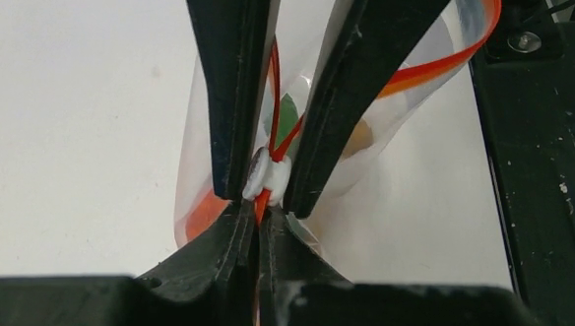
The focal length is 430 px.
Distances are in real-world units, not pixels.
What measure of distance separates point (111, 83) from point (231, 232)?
46.6 centimetres

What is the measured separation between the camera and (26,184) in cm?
44.3

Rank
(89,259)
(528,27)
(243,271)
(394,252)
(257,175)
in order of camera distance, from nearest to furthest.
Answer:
(243,271), (257,175), (394,252), (89,259), (528,27)

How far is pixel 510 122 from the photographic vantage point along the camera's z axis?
0.38 metres

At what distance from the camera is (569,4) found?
0.44m

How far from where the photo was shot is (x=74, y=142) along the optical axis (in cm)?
46.5

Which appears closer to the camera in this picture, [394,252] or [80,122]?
[394,252]

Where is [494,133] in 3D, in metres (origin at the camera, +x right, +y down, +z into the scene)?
(0.183, -0.026, 0.381)

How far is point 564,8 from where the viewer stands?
44.3cm

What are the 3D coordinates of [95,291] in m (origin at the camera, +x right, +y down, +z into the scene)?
(-0.015, 0.010, 0.033)

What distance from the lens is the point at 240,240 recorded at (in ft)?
0.32

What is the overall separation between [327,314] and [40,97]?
58.3cm

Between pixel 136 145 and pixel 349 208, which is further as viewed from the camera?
pixel 136 145

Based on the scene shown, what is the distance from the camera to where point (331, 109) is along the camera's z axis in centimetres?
10.2

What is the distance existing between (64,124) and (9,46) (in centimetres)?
21.7

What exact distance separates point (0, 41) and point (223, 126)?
661 millimetres

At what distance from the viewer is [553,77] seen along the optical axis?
40.2cm

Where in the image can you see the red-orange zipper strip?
(439, 66)
